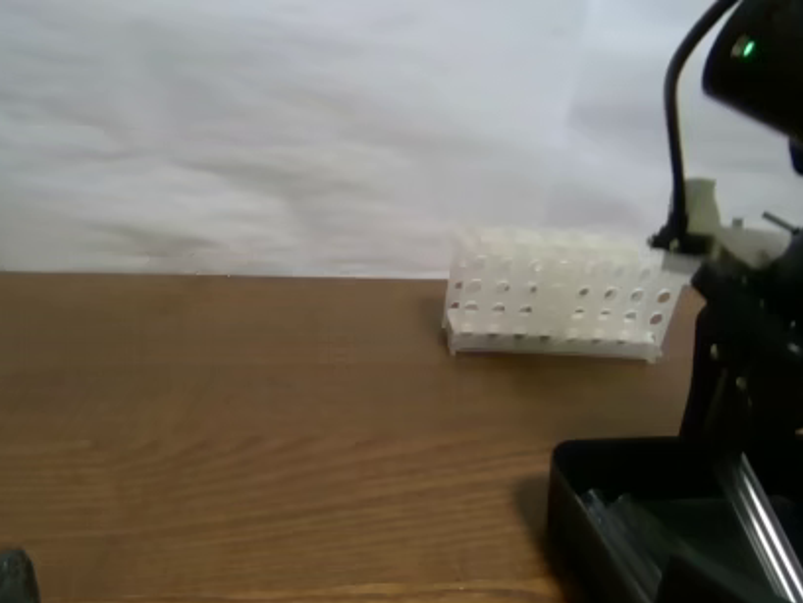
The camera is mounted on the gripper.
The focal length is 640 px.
Side offset from my fingertips to the rack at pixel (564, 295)?

right: 16.3cm

What's the approach-axis offset to the tube from the fingertips?

~17.6cm

Which way is the tube, left or right of the gripper jaws?

right

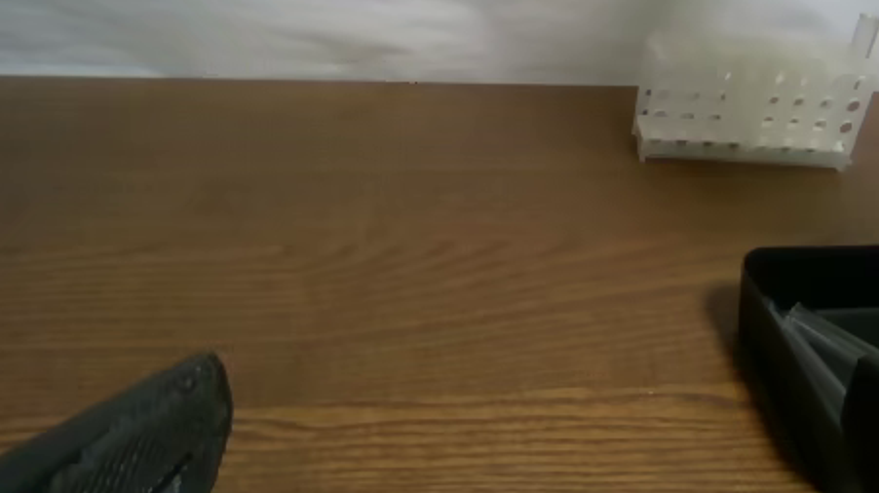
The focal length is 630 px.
Side offset from my fingertips to the rack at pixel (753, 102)?

right: 16.3cm

What's the approach-axis offset to the rack from the fingertips?

~40.3cm

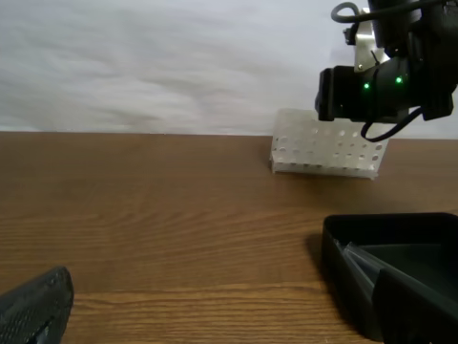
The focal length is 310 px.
Side offset from my fingertips to the tray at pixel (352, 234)?

right: 15.2cm

What's the approach-axis offset to the tray from the fingertips?

~23.3cm

